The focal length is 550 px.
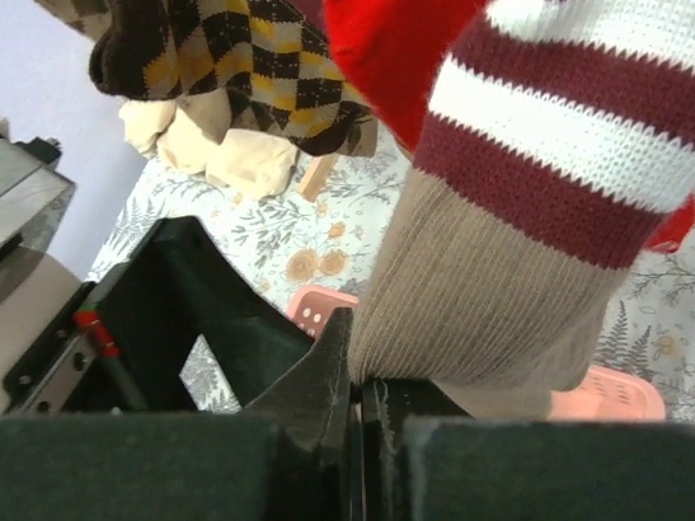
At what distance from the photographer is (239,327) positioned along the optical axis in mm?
224

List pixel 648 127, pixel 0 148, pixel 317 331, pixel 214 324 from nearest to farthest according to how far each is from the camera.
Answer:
pixel 648 127, pixel 0 148, pixel 214 324, pixel 317 331

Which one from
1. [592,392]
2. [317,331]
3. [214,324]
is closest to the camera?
[214,324]

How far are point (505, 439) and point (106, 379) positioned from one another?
189 millimetres

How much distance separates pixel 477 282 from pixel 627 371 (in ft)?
1.23

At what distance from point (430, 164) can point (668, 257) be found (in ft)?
1.32

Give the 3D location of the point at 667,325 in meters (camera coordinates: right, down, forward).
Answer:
(0.240, 0.049, 0.403)

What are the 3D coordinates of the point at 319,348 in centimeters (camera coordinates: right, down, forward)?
(-0.6, 1.8, 11.1)

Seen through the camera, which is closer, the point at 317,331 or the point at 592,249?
the point at 592,249

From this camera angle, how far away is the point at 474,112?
92 mm

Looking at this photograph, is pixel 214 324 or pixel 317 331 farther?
pixel 317 331

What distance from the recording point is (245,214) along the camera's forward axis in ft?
2.25

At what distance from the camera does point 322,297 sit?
480mm

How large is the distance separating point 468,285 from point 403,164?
51.3 cm

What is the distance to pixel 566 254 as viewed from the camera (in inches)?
3.51

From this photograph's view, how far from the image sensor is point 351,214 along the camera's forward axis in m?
0.60

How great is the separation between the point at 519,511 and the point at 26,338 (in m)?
0.17

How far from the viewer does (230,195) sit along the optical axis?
28.16 inches

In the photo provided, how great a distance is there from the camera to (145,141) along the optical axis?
0.82m

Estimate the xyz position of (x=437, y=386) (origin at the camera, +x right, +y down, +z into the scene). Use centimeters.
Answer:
(1.5, 2.1, 9.1)

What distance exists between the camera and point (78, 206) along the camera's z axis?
834 millimetres

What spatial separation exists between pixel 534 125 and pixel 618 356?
0.38 m

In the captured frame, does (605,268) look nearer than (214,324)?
Yes
